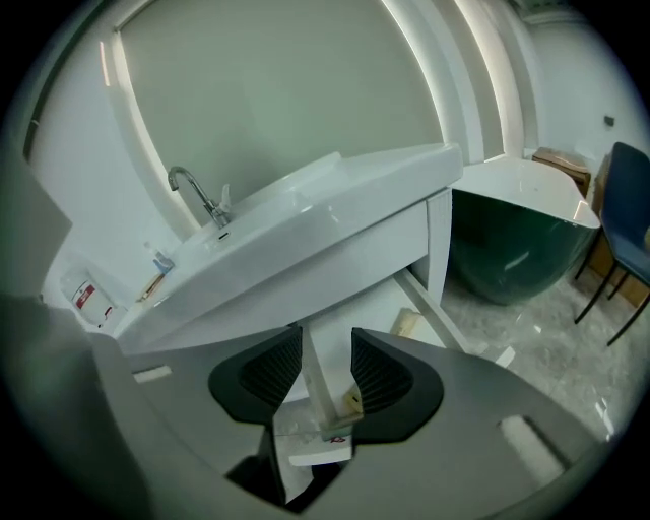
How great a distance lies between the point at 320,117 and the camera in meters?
0.547

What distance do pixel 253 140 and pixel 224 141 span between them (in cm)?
13.1

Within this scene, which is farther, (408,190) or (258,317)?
(258,317)

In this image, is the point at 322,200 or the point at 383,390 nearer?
the point at 383,390

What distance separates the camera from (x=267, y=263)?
0.487 feet

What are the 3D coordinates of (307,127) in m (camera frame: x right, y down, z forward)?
(-0.087, -0.575, 0.561)

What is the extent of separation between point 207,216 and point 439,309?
94.5cm

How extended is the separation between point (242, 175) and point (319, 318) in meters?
0.683

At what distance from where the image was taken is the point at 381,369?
65mm

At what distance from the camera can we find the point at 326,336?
11.81 inches

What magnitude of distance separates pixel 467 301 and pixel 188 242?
4.609 ft

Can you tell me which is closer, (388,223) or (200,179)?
(388,223)

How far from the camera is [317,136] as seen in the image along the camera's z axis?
1.938 ft

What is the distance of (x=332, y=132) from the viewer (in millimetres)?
594

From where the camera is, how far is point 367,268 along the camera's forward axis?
7.95 inches

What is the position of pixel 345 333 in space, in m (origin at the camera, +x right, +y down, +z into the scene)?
(0.039, 0.160, 0.297)

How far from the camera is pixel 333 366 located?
0.255 m

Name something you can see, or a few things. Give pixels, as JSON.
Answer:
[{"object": "drawer", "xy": [323, 397]}]
